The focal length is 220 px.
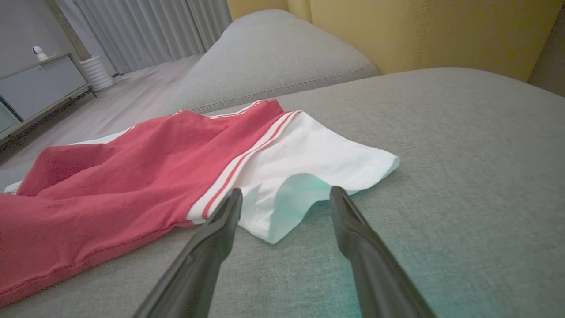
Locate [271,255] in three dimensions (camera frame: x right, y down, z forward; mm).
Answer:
(-7, 48, 132)

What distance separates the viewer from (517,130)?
17.7 centimetres

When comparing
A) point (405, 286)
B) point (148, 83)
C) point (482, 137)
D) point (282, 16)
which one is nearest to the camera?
point (405, 286)

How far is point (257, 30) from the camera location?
100.4 cm

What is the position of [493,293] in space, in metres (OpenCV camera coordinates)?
(0.100, 0.056, 0.098)

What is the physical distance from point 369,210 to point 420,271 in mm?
44

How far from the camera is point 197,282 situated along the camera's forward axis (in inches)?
2.54

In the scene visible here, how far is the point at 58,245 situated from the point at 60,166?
0.11 m

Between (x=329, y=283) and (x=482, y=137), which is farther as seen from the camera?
(x=482, y=137)

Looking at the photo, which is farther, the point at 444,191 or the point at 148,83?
the point at 148,83

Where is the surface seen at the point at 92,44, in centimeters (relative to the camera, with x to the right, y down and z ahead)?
(-259.8, -181.2, 283.4)

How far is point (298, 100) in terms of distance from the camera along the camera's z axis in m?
0.30

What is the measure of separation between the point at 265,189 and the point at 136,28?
3.99 meters

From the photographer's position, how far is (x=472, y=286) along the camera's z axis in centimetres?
10.2

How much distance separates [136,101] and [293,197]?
2297 millimetres

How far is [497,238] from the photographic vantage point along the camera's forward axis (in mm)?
116

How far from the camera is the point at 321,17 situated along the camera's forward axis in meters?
1.01

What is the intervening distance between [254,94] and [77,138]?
1.75m

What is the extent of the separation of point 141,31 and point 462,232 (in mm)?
4044

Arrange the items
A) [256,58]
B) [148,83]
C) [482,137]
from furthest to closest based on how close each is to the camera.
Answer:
[148,83] → [256,58] → [482,137]

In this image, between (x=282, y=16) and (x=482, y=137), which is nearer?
(x=482, y=137)

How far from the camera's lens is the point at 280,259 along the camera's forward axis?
0.13 metres

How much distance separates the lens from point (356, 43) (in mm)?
636
